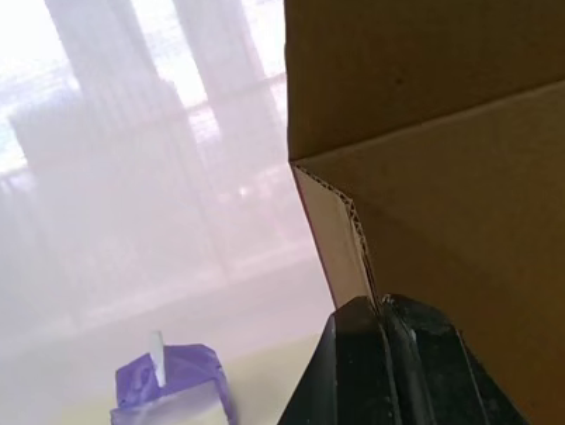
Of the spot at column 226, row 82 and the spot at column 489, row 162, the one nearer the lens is the spot at column 489, row 162.
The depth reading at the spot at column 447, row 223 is 13.0 cm.
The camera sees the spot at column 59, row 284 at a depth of 80.7 cm.
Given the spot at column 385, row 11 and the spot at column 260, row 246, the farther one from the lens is the spot at column 260, row 246.
